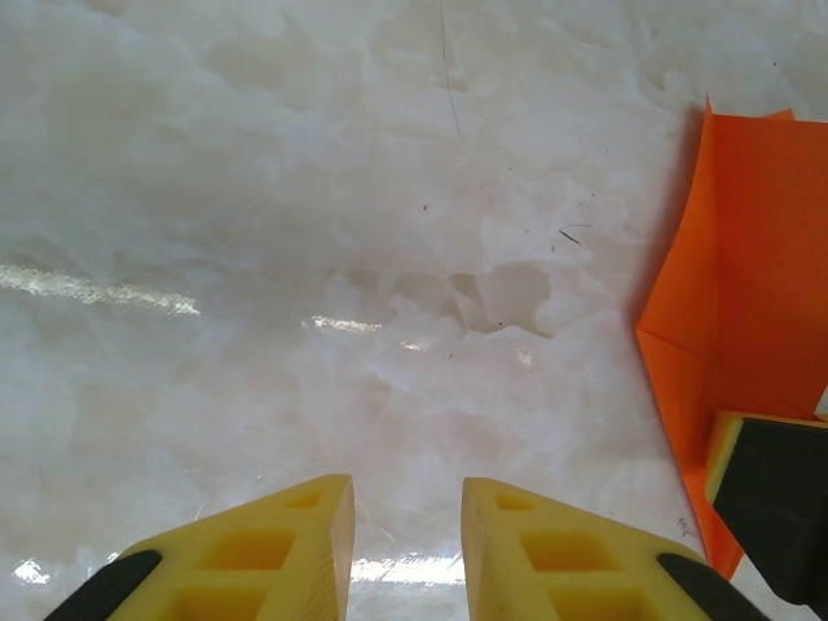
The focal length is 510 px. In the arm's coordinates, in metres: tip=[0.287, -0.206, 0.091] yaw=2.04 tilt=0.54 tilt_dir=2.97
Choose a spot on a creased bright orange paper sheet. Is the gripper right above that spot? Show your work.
Creased bright orange paper sheet: at (734, 322)
Where the gripper would land: (328, 412)
Gap right in the picture ≈ 0.166 m
Gap up in the picture ≈ 0.029 m
Picture right, in the arm's axes = (cos(yaw), sin(yaw)) = (cos(2.04), sin(2.04)) = (-0.452, 0.892)
Picture up, in the arm's axes = (-sin(yaw), cos(yaw)) = (-0.892, -0.452)
Move = gap right × picture right + gap up × picture up = 0.166 × (-0.452, 0.892) + 0.029 × (-0.892, -0.452) = (-0.101, 0.135) m
New position = tip + move = (0.287, -0.206) + (-0.101, 0.135) = (0.186, -0.071) m
Distance to move = √((-0.101)² + 0.135²) = 0.169 m
Lined up (within 0.02 m)? 0.169 ≥ 0.02, so no
